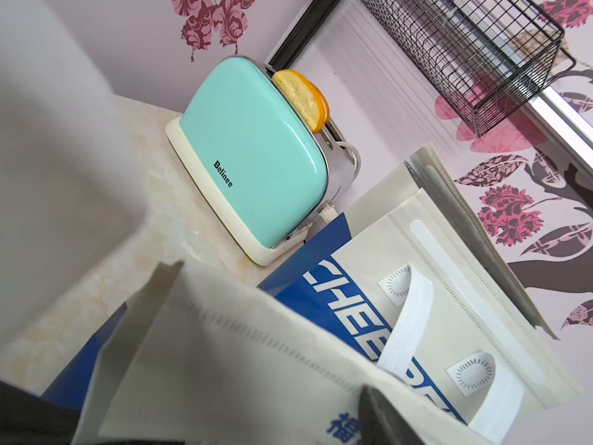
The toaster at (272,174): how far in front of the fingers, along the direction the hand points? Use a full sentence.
For the fingertips to be even with the toaster at (272,174), the arm must advance 363mm.
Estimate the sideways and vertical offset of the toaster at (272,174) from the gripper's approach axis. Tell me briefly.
Shift 3mm left and 40mm down.
